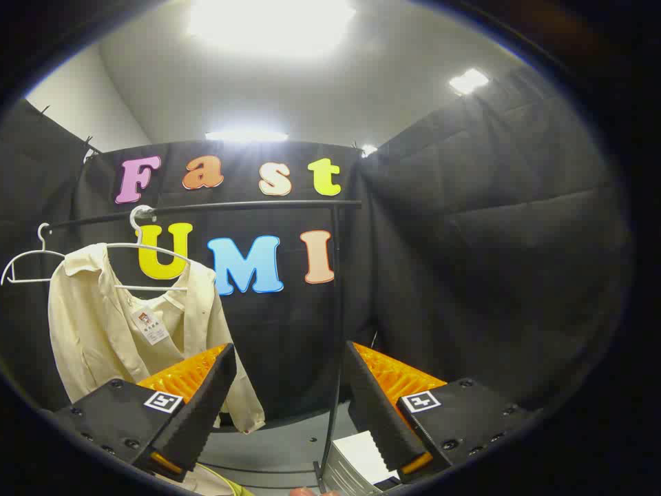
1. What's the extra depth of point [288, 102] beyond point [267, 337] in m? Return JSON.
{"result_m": 0.924}
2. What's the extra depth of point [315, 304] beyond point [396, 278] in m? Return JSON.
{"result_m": 0.142}
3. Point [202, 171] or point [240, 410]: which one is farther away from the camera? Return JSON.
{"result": "point [202, 171]"}
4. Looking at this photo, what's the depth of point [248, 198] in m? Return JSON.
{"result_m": 1.030}
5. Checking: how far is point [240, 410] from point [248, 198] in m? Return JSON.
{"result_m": 1.038}
